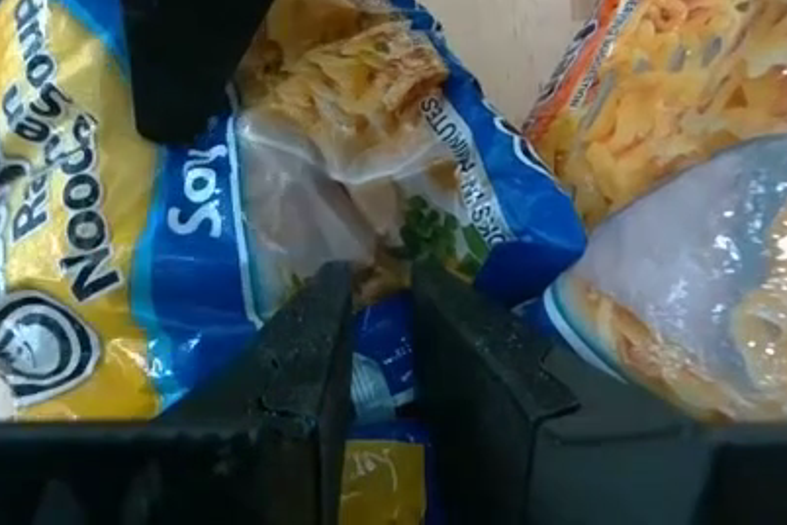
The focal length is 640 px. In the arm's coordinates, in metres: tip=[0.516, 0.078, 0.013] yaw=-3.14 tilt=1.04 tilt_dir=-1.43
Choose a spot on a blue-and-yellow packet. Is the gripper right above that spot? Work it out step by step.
Blue-and-yellow packet: pixel (183, 230)
Going straight down, the gripper lands at: (383, 288)
Offset right in the picture ≈ -0.027 m
Offset up in the picture ≈ 0.001 m
Picture right, in the arm's axes = (cos(yaw), sin(yaw)) = (cos(-3.14), sin(-3.14)) = (-1.000, -0.002)
Picture up, in the arm's axes = (-sin(yaw), cos(yaw)) = (0.002, -1.000)
Move = offset right × picture right + offset up × picture up = -0.027 × (-1.000, -0.002) + 0.001 × (0.002, -1.000) = (0.027, -0.001) m
New position = tip + move = (0.516, 0.078) + (0.027, -0.001) = (0.543, 0.077) m
Distance to move = √(0.027² + (-0.001)²) = 0.027 m
Lined up (within 0.02 m)? 0.027 ≥ 0.02, so no
